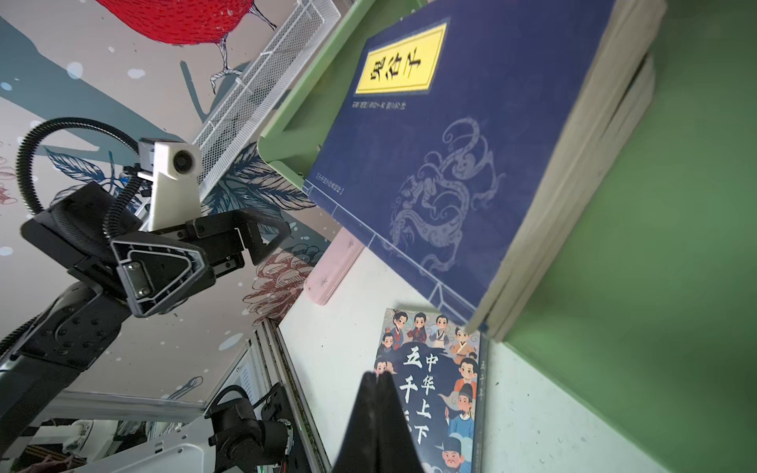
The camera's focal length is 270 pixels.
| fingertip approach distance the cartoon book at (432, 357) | 21 centimeters. |
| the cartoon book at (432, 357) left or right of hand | Right. |
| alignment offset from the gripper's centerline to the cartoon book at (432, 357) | Right by 8 centimeters; down by 24 centimeters. |
